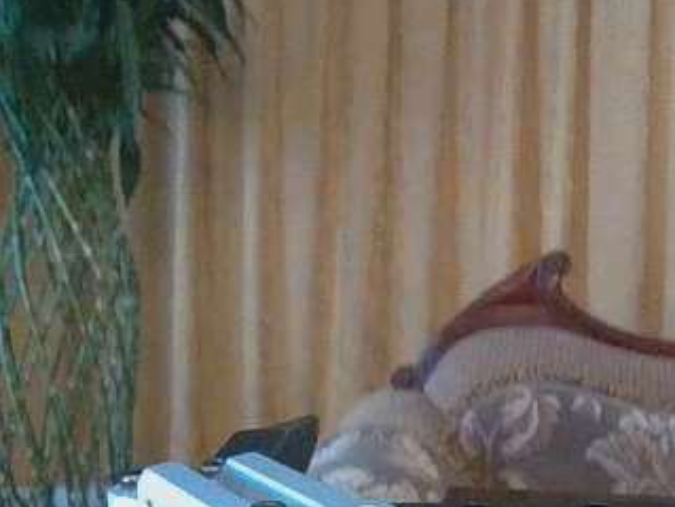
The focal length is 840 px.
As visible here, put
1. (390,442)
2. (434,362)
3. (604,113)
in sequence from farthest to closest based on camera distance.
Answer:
(604,113), (434,362), (390,442)

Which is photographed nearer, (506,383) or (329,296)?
(506,383)

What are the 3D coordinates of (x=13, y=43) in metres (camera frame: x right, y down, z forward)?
(-0.606, -0.402, 1.692)

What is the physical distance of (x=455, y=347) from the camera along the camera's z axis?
1762 mm

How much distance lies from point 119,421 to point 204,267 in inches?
23.57

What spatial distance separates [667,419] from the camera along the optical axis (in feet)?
4.837

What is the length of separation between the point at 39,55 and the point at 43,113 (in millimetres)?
120

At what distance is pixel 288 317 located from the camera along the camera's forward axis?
2429mm

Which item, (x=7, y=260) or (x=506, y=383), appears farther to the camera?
(x=7, y=260)

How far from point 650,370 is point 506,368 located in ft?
0.995

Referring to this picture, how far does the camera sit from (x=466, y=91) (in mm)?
2262

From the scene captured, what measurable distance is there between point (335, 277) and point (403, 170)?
365 mm

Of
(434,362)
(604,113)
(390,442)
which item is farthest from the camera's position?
(604,113)

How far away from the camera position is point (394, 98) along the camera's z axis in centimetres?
231.1

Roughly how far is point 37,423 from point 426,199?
1.100 m

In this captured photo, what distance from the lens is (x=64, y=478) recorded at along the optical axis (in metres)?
1.979

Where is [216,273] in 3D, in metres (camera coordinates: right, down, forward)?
(-0.332, 0.056, 2.451)

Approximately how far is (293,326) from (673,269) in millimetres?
1078

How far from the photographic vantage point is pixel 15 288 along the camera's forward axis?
1.858 metres

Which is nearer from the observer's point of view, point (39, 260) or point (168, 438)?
point (39, 260)

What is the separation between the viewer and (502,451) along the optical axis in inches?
57.48

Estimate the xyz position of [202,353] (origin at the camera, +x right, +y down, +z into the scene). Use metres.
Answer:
(-0.373, 0.284, 2.461)

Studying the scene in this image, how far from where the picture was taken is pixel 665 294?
2.179m
